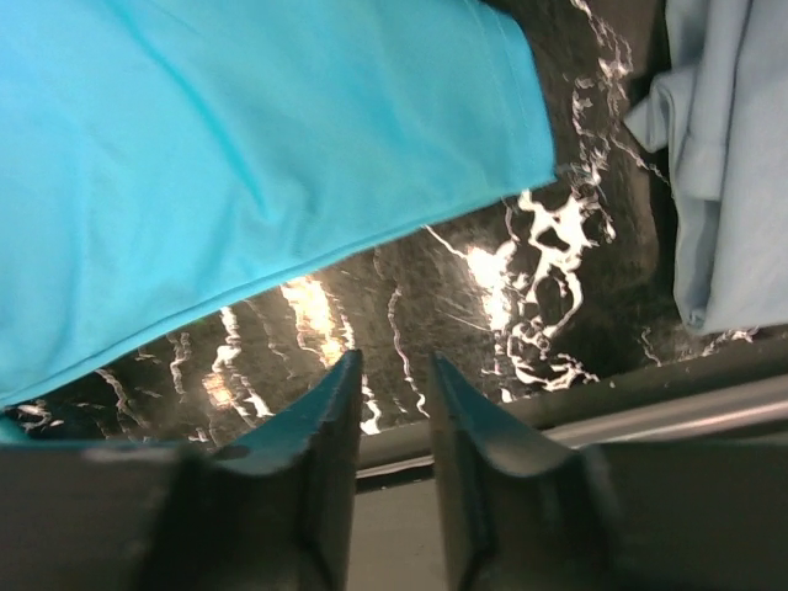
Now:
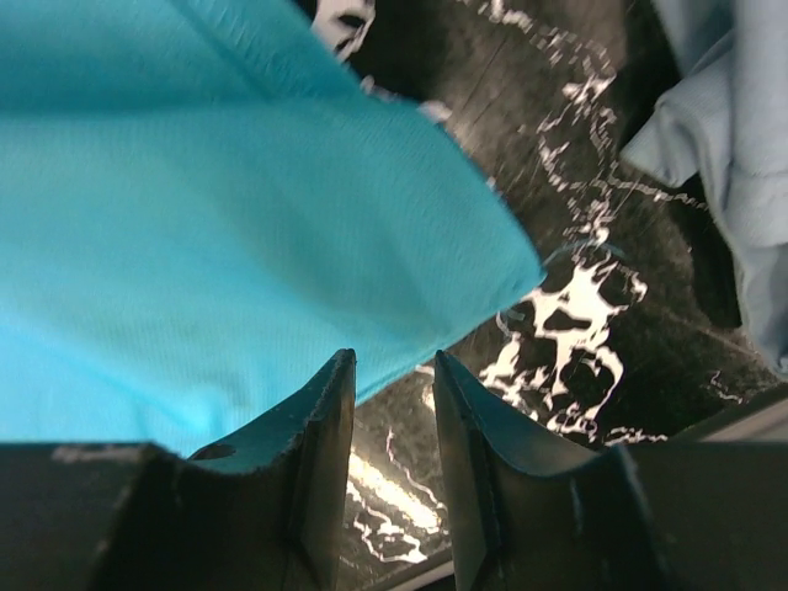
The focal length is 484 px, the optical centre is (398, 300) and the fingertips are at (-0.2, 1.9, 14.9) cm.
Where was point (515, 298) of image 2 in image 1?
[529, 184]
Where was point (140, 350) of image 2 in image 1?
[267, 133]
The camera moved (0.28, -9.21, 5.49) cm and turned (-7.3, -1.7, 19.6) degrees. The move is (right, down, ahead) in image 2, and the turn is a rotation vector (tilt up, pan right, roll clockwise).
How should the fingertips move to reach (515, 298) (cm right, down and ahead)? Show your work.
Match in image 1: (529, 184)
Lens distortion: small
Without the rotation = (529, 184) rotated by (7.3, 1.7, -19.6) degrees = (491, 74)
Parallax in y = 74 - 298 = -224 px
Pixels from centre = 74 - 300 = -226 px
Depth = (focal length · move down - pixels from centre · move ahead) / parallax = (484 · (-9.21) - (-226) · 5.49) / (-224) = (-4457.64 - (-1240.74)) / (-224) = -3216.9 / (-224) = 14.4 cm
Right of the camera = (x - centre x) · depth / focal length = (515 - 398) · 14.4 / 484 = 3.5 cm
Down from the camera = (y - centre y) · depth / focal length = (298 - 300) · 14.4 / 484 = -0.1 cm
From the fingertips = (right, down, depth) - fingertips = (3.5, -0.1, 14.4) - (-0.2, 1.9, 14.9) = (3.7, -2.0, -0.5) cm
If I closed now, would that point be between the fingertips? maybe
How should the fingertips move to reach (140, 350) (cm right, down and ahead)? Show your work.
Match in image 1: (267, 133)
Lens distortion: small
Without the rotation = (267, 133) rotated by (7.3, 1.7, -19.6) degrees = (216, 118)
Parallax in y = 118 - 350 = -232 px
Pixels from centre = 118 - 300 = -182 px
Depth = (focal length · move down - pixels from centre · move ahead) / parallax = (484 · (-9.21) - (-182) · 5.49) / (-232) = (-4457.64 - (-999.18)) / (-232) = -3458.46 / (-232) = 14.9 cm
Right of the camera = (x - centre x) · depth / focal length = (140 - 398) · 14.9 / 484 = -7.9 cm
Down from the camera = (y - centre y) · depth / focal length = (350 - 300) · 14.9 / 484 = 1.5 cm
From the fingertips = (right, down, depth) - fingertips = (-7.9, 1.5, 14.9) - (-0.2, 1.9, 14.9) = (-7.7, -0.4, 0.0) cm
If I closed now, would that point be between the fingertips? no
